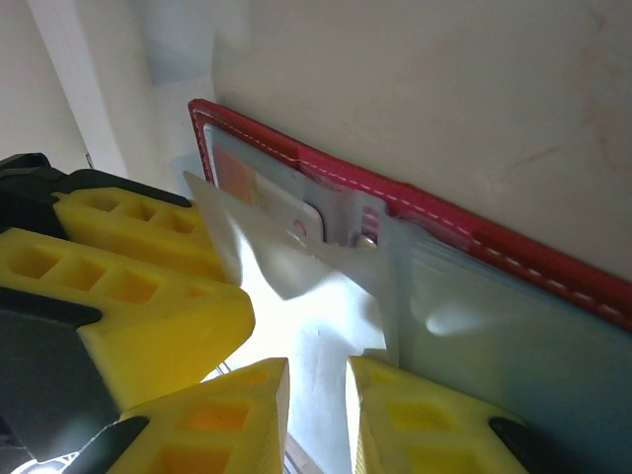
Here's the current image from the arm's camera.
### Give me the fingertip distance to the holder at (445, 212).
Around 0.054 m

